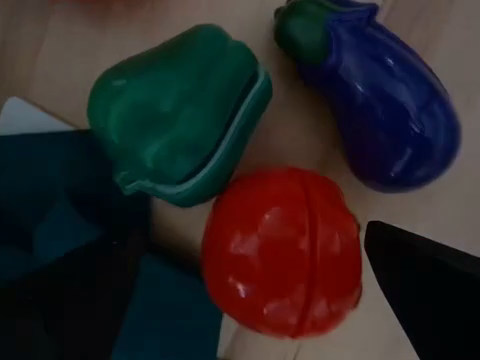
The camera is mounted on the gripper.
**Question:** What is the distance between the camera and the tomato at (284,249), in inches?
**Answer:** 3.4

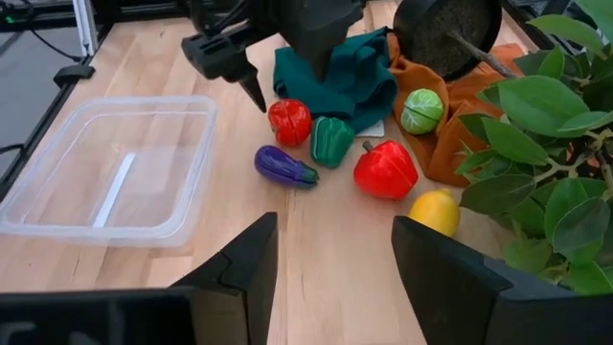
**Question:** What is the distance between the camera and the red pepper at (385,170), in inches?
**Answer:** 12.0

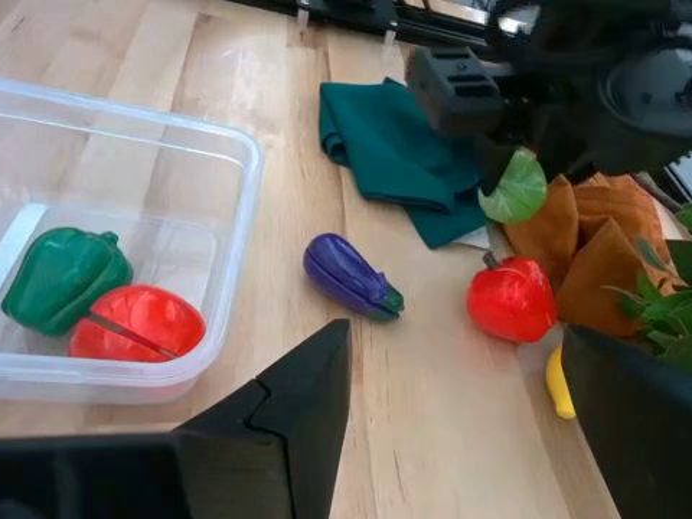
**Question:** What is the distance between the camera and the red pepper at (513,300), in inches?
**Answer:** 12.1

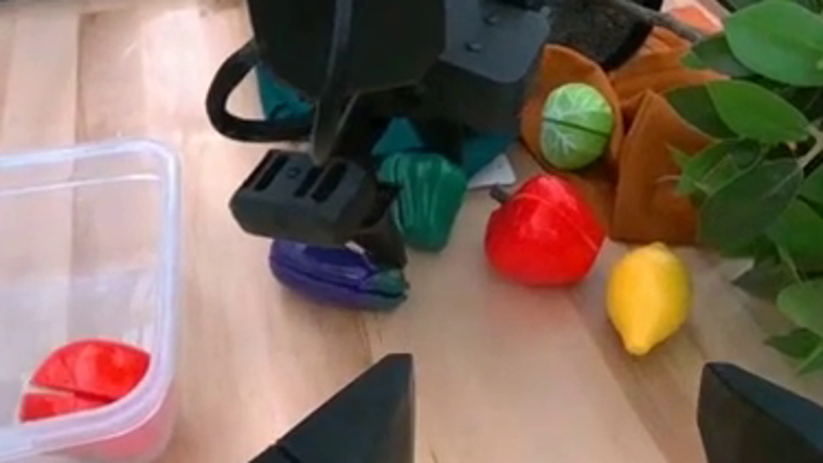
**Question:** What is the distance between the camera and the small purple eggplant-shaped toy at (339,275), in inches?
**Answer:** 14.4

